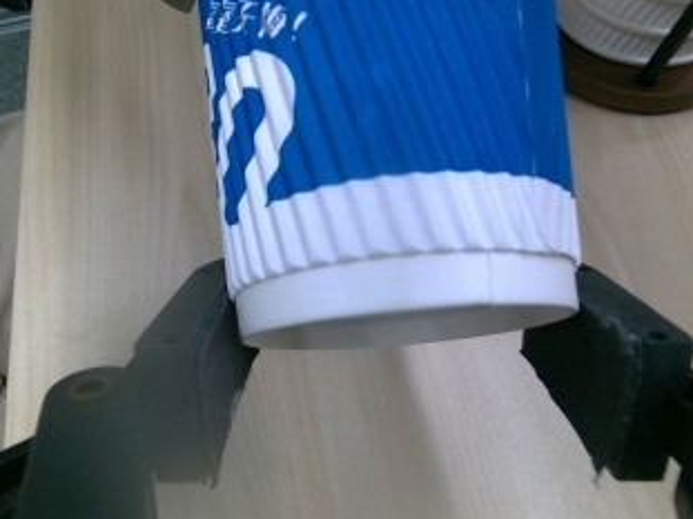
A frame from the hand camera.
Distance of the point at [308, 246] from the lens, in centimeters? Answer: Somewhere near 6.4 cm.
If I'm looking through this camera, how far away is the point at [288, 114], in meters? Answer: 0.064 m.
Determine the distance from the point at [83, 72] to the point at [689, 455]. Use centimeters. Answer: Roughly 26.6 cm.
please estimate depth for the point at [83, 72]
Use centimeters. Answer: Around 23.1 cm.
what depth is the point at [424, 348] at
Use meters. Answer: 0.172 m or so.
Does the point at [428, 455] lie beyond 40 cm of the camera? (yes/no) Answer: No
